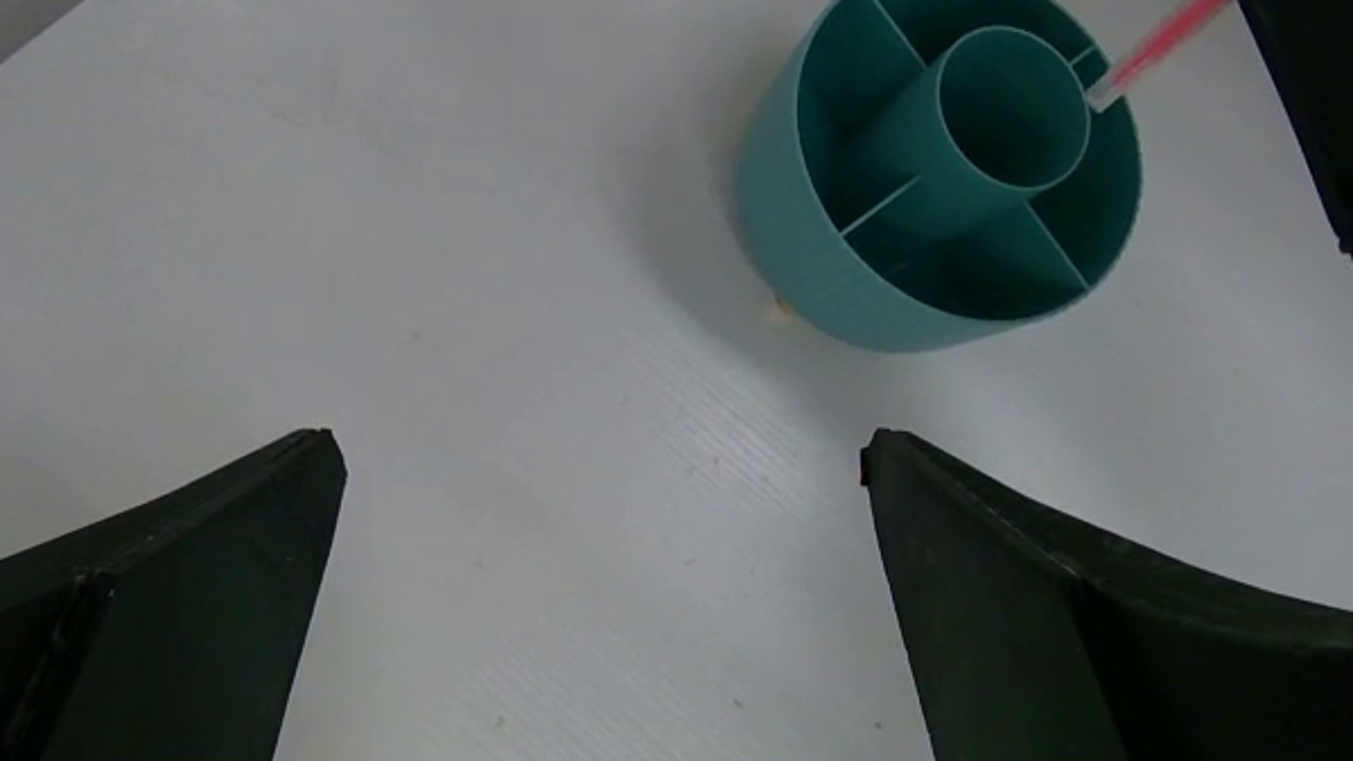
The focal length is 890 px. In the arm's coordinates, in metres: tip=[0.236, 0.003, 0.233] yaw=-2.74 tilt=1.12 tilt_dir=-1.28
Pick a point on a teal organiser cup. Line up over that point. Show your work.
Teal organiser cup: at (938, 195)
Where the gripper would land: (506, 508)
Error right in the image ≈ 0.149 m
Error up in the image ≈ 0.111 m
Image right, in the arm's axes = (cos(yaw), sin(yaw)) = (cos(-2.74), sin(-2.74)) = (-0.920, -0.391)
Image up, in the arm's axes = (-sin(yaw), cos(yaw)) = (0.391, -0.920)
Move = error right × image right + error up × image up = 0.149 × (-0.920, -0.391) + 0.111 × (0.391, -0.920) = (-0.094, -0.160) m
Target = tip + move = (0.236, 0.003) + (-0.094, -0.160) = (0.142, -0.157) m
Distance to move = √((-0.094)² + (-0.160)²) = 0.186 m
Lined up already (within 0.02 m)? 0.186 ≥ 0.02, so no
